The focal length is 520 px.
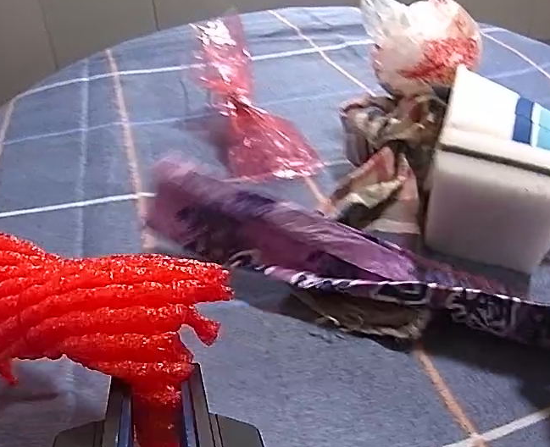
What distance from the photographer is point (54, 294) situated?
0.414 ft

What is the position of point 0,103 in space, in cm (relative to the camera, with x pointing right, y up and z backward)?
(-98.0, 45.7, -169.1)

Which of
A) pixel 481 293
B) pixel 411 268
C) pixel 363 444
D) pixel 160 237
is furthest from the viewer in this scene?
pixel 160 237

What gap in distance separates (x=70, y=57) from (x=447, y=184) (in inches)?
69.79

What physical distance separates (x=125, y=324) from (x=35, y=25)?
1.800 m

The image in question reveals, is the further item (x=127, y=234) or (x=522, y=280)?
(x=127, y=234)

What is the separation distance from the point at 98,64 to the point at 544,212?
389 mm

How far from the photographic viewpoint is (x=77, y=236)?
0.247 meters

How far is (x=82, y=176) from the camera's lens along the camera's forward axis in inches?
11.59

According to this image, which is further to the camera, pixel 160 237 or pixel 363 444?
pixel 160 237

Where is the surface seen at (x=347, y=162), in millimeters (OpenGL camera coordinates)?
(44, 35, -306)

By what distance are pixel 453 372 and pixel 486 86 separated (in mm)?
133

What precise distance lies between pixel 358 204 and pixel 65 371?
0.146 metres

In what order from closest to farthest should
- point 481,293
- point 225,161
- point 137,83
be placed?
point 481,293
point 225,161
point 137,83

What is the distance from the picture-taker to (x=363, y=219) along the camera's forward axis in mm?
249

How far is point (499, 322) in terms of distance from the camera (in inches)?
7.15

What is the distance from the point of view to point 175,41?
0.484 meters

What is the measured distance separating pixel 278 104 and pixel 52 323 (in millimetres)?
282

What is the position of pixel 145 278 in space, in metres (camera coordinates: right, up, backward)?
(-0.032, -0.013, -0.125)

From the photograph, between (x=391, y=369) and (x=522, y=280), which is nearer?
(x=391, y=369)

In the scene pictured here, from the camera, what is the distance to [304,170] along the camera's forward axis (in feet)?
0.983

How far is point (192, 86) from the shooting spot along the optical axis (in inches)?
15.81

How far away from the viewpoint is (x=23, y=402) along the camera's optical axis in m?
0.158
